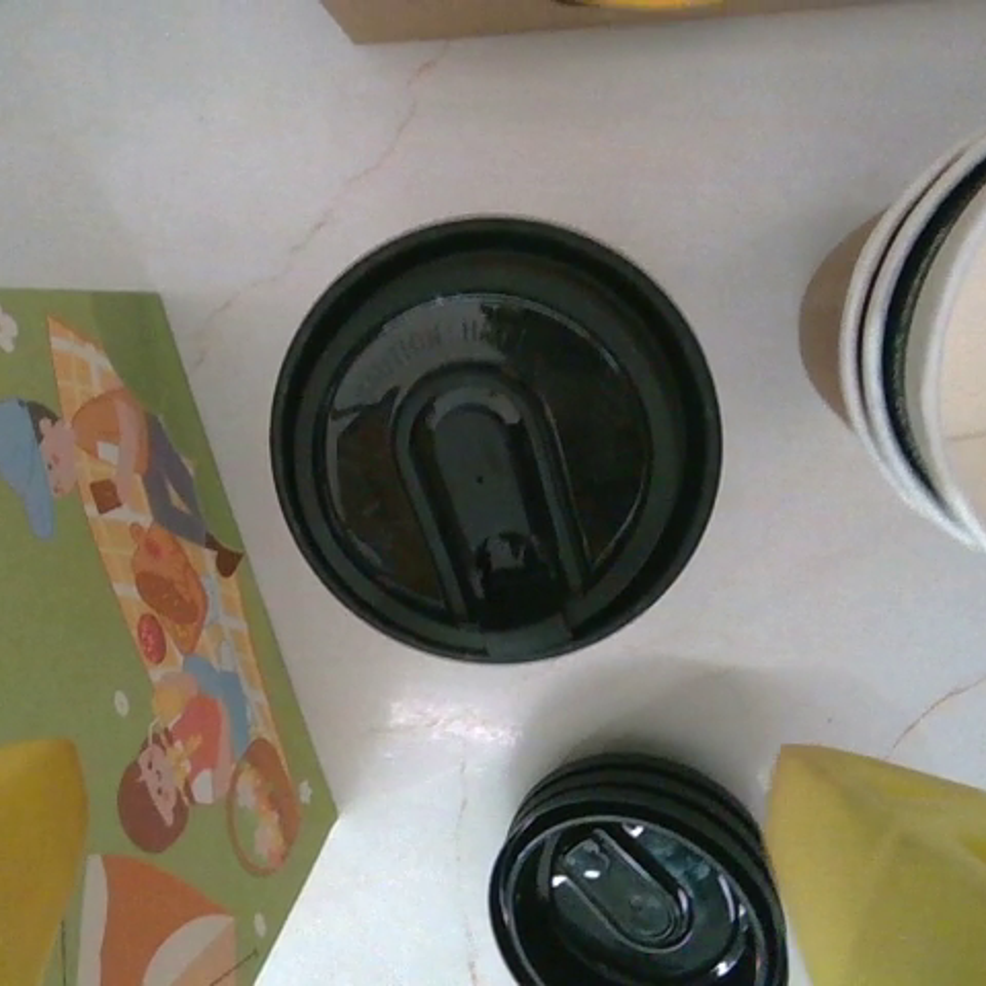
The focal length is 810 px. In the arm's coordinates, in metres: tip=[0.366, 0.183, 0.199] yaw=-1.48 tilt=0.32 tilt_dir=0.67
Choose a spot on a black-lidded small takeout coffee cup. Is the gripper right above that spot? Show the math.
Black-lidded small takeout coffee cup: at (496, 434)
Where the gripper would land: (483, 611)
Error right in the image ≈ 0.001 m
Error up in the image ≈ 0.033 m
Image right, in the arm's axes = (cos(yaw), sin(yaw)) = (cos(-1.48), sin(-1.48)) = (0.091, -0.996)
Image up, in the arm's axes = (-sin(yaw), cos(yaw)) = (0.996, 0.091)
Move = error right · image right + error up · image up = 0.001 · (0.091, -0.996) + 0.033 · (0.996, 0.091) = (0.033, 0.002) m
Goal = tip + move = (0.366, 0.183) + (0.033, 0.002) = (0.399, 0.185) m
Distance to move = √(0.033² + 0.002²) = 0.033 m
Lined up (within 0.02 m)? 0.033 ≥ 0.02, so no
